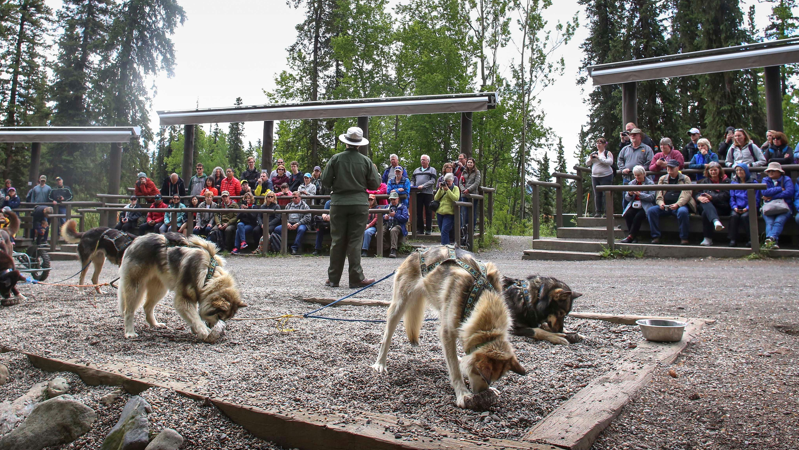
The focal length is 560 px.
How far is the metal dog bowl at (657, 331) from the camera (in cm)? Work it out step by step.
Edges: (636, 323), (685, 324)
Physical size: about 37.0 cm
Apparent size = sqrt((685 - 636)^2 + (324 - 323)^2) = 49 px
Distance = focal length * physical size / apparent size = 560 * 37.0 / 49 = 422.9 cm
